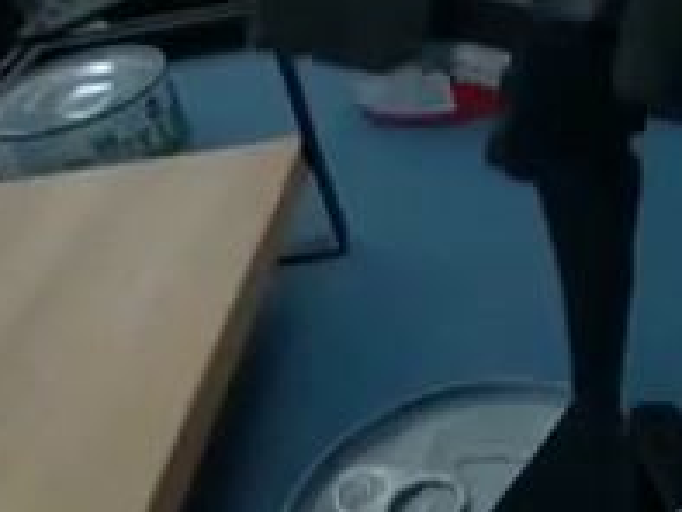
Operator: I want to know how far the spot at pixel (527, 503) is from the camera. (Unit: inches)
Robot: 3.1 in.
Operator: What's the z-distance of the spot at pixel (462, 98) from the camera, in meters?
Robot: 0.456 m.
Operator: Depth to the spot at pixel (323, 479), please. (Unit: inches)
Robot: 10.5 in.
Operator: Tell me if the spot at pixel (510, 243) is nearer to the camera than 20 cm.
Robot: No.
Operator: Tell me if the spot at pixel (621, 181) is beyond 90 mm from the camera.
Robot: Yes.
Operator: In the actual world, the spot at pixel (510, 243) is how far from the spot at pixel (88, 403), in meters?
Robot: 0.152 m.
